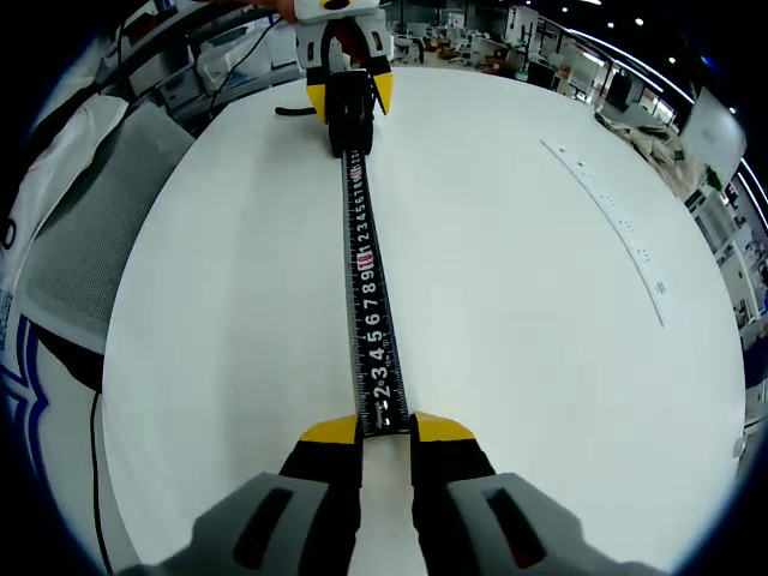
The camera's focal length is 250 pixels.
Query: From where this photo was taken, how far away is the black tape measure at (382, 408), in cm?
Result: About 11.2 cm from the camera.
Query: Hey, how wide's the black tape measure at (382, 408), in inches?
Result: I'd say 0.9 in.
